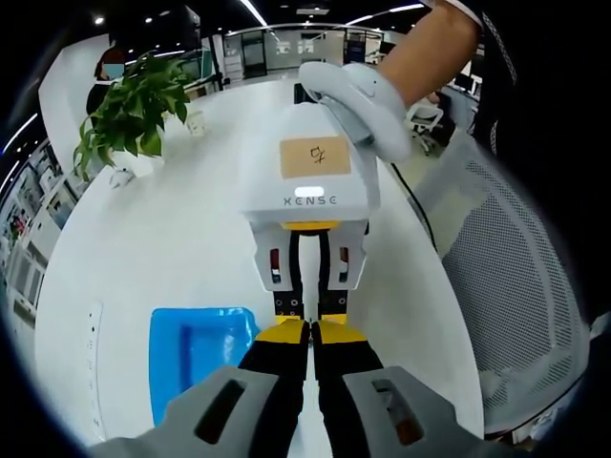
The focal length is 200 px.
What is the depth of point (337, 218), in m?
0.078
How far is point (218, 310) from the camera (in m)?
0.164
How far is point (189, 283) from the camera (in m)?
0.235
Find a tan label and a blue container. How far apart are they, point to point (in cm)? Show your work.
Tan label: pixel (326, 155), depth ≈ 7.0 cm
Blue container: pixel (194, 343), depth ≈ 18.2 cm
Difference in the image plane ≈ 21.5 cm
Depth difference = 18.2 - 7.0 = 11.2 cm
Straight-line distance = sqrt(difference in the image plane^2 + depth difference^2) = sqrt(21.5^2 + 11.2^2) = 24.2 cm
